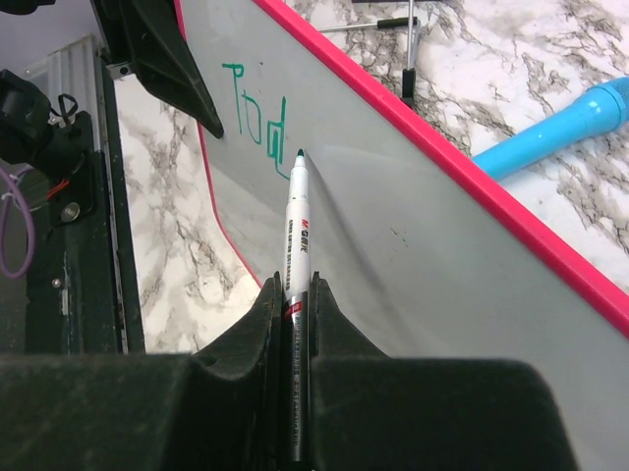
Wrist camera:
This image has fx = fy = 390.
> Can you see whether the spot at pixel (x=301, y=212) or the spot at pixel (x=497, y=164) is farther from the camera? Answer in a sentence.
The spot at pixel (x=497, y=164) sits farther back.
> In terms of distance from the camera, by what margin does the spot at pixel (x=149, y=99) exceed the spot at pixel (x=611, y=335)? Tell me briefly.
0.49 m farther.
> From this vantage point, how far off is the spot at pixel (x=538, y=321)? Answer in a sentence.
The depth is 0.12 m.
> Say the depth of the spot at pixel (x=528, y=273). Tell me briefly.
Around 0.11 m.
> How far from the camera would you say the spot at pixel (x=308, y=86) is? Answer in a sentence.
The camera is 0.16 m from the spot at pixel (x=308, y=86).
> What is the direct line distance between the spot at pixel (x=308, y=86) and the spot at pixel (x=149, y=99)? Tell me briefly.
Around 0.52 m.
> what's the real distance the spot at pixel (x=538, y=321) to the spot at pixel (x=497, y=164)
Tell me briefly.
Best guess: 0.31 m.
